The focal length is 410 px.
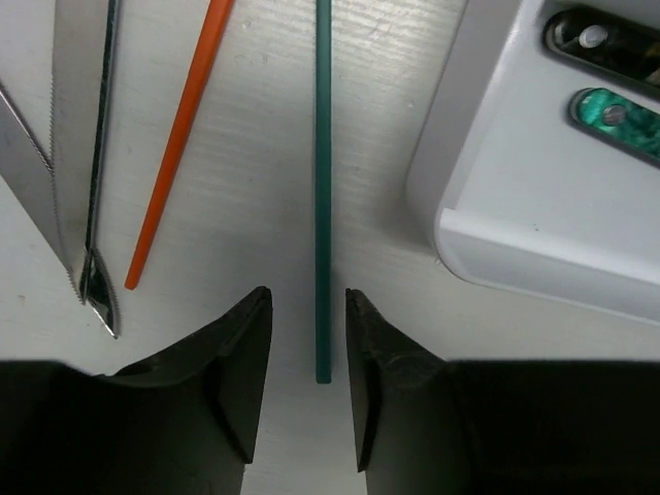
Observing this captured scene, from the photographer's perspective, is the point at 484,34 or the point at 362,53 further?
the point at 362,53

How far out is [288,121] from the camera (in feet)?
0.458

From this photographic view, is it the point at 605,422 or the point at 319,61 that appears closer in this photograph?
the point at 605,422

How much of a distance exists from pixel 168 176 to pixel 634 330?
0.668ft

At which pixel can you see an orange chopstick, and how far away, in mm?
[179, 134], 139 mm

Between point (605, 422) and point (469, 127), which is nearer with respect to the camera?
point (605, 422)

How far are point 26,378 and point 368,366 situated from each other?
59 millimetres

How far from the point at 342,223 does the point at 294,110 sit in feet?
0.145

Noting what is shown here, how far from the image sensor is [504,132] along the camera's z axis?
0.138 m

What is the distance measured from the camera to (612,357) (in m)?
0.180

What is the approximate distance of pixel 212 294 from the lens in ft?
0.543

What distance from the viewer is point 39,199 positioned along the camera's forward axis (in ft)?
0.484

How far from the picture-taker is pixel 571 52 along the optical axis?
0.406 ft

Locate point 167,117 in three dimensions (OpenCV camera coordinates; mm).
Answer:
(-53, -46, 138)

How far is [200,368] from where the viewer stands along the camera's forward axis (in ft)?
0.244

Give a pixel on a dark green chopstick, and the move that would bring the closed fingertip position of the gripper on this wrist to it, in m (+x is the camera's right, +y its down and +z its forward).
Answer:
(323, 186), offset (0.006, -0.041, -0.002)

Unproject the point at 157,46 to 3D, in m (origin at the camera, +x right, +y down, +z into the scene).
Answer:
(-0.053, -0.066, 0.130)

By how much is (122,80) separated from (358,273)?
0.108 meters

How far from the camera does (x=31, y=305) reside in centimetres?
16.7
